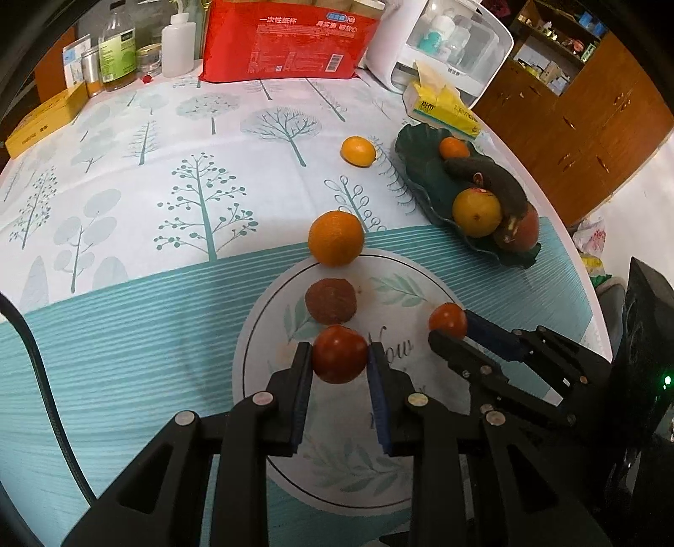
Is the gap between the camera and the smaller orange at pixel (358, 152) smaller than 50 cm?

yes

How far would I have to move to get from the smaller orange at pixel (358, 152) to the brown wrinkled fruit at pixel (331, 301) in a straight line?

16.9 cm

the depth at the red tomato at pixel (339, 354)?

11.4 cm

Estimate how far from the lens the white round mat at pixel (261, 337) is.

15.8 cm

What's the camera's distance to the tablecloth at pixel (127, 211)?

16.1 cm

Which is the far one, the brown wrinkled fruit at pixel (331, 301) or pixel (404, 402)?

the brown wrinkled fruit at pixel (331, 301)

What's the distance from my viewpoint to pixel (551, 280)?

29.7 cm

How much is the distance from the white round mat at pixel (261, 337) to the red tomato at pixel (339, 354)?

6.6 cm

